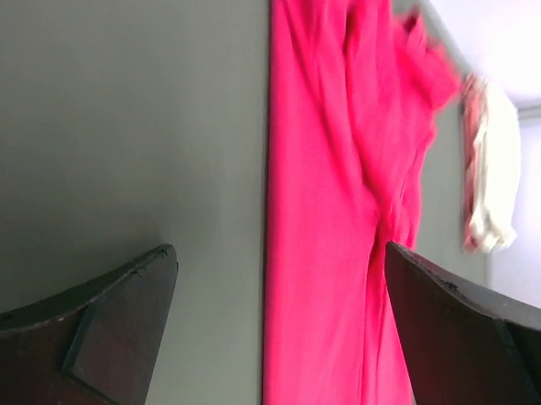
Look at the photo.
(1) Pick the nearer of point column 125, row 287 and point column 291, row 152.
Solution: Point column 125, row 287.
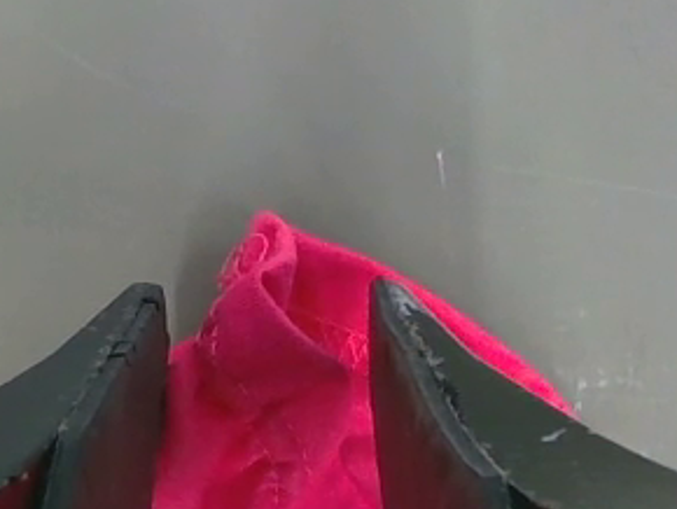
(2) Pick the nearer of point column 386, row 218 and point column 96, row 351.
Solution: Point column 96, row 351.
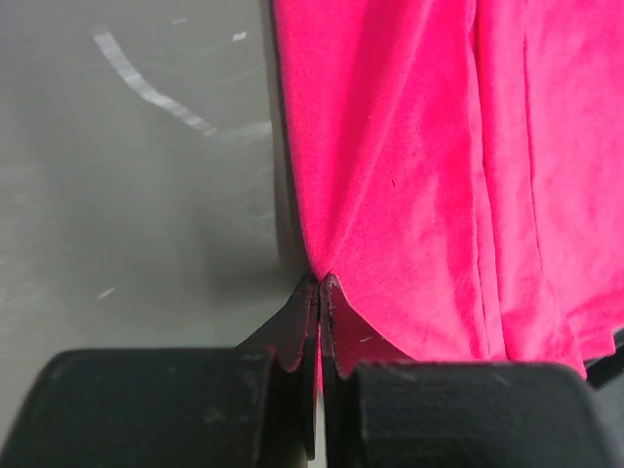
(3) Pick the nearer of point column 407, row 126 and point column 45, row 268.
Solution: Point column 45, row 268.
